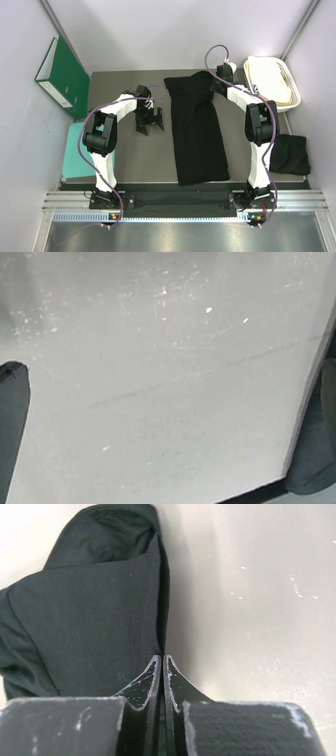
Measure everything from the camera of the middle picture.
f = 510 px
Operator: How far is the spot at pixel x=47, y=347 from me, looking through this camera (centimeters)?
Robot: 16.7
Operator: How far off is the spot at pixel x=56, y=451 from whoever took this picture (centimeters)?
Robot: 22.8
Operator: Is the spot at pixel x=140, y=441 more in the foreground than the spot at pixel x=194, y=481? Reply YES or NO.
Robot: YES
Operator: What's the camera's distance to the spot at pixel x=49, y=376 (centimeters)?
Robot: 18.1
